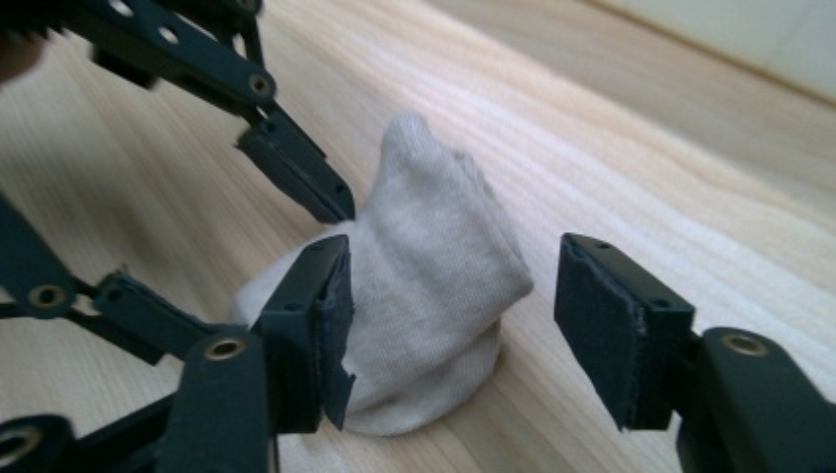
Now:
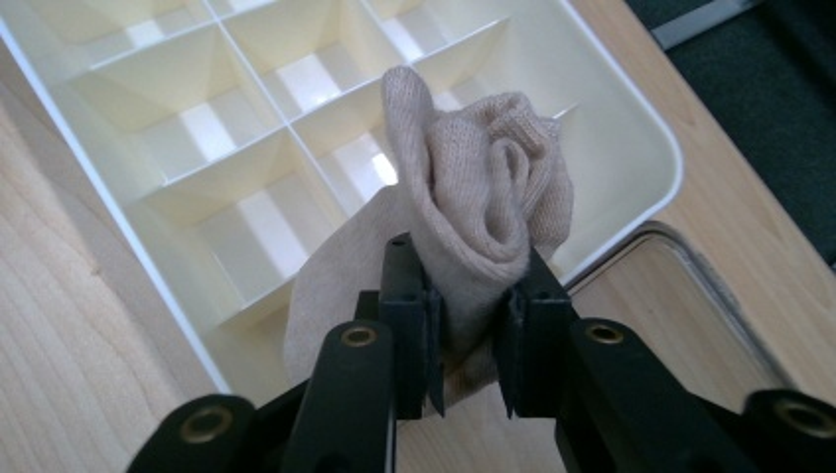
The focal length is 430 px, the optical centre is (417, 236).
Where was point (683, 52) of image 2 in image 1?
out of view
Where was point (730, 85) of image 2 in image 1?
out of view
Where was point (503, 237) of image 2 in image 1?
moved
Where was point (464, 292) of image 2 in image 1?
moved
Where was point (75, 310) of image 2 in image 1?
[556, 110]
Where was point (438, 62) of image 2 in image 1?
out of view
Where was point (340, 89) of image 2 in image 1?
out of view
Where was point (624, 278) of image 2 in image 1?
out of view
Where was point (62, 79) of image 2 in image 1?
out of view
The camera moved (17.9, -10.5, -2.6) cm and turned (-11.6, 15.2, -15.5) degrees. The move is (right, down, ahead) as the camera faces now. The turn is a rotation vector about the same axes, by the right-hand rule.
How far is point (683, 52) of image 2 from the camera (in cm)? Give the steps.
Same point in image 1: out of view, so can't triangulate
Depth ≈ 125.0 cm
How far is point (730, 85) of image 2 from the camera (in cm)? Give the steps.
Same point in image 1: out of view, so can't triangulate
Depth ≈ 125.3 cm
